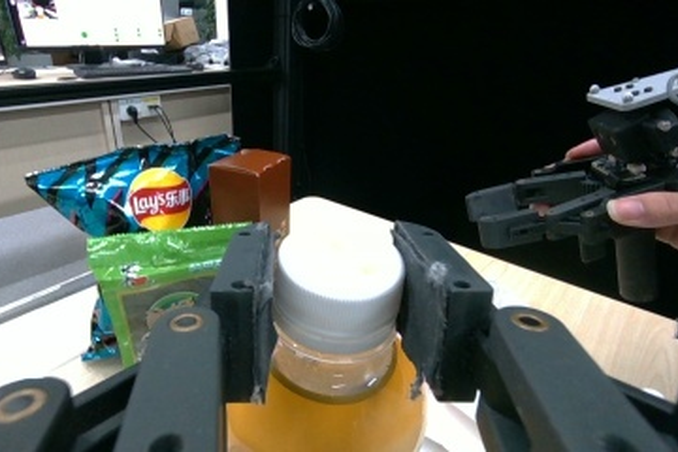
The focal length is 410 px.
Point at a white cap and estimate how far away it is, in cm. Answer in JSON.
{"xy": [339, 277], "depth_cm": 7.7}
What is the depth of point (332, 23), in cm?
124.3
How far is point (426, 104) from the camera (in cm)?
119.5
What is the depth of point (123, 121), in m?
1.520
